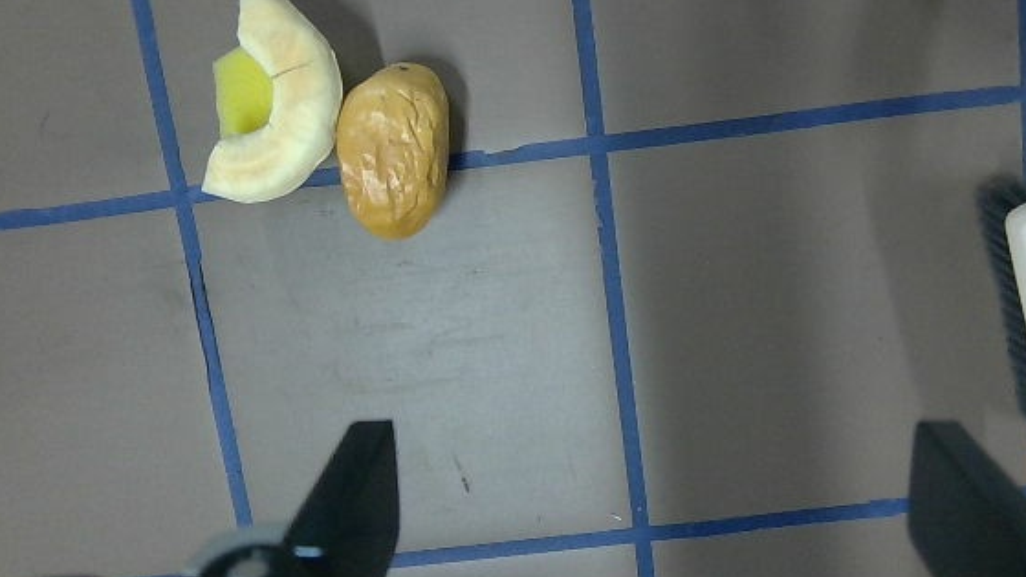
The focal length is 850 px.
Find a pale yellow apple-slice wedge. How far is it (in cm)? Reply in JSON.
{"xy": [253, 165], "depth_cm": 41.3}
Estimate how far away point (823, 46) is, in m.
0.459
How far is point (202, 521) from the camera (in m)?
0.496
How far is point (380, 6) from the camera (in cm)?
45.9
